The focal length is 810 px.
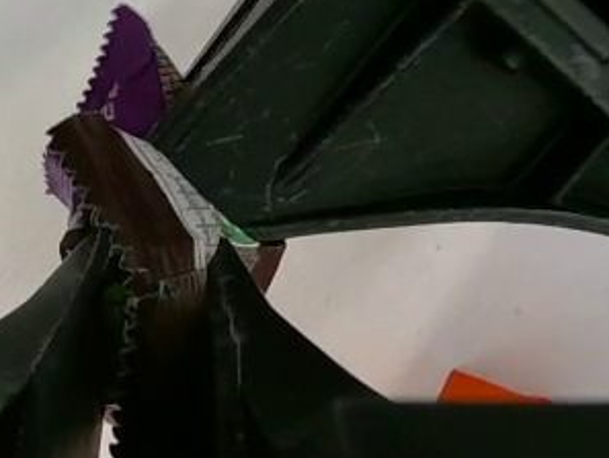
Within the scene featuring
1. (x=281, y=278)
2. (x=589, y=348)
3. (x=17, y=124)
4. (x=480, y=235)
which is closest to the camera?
(x=17, y=124)

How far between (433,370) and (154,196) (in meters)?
0.343

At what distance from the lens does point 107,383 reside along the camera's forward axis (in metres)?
0.125

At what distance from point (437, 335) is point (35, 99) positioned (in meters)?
0.258

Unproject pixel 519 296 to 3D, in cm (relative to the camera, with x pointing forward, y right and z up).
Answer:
(49.2, 12.3, -3.8)

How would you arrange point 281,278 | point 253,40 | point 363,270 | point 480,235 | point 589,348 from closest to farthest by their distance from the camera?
point 253,40 → point 281,278 → point 363,270 → point 480,235 → point 589,348

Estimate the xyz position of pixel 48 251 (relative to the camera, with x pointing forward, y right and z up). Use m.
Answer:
(0.306, -0.100, -0.009)

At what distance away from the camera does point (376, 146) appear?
6.00 inches

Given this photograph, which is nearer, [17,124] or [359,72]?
[359,72]

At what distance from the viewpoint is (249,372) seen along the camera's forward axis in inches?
3.39

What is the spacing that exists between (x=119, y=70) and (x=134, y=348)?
64 millimetres

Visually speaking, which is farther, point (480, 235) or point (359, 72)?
point (480, 235)

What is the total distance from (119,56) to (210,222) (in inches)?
1.75

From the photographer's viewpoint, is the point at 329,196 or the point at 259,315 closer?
the point at 259,315

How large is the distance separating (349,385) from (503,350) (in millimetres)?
421

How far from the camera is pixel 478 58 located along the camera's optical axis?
0.484 feet

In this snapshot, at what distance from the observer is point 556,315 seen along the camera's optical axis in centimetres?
51.6

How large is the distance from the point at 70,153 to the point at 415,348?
32.7cm

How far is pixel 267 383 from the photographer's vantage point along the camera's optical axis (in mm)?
82

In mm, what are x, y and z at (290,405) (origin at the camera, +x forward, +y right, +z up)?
(76, -2, -16)

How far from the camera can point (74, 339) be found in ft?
0.329

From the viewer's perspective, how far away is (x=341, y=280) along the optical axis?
15.90 inches

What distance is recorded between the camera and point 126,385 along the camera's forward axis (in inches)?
4.81
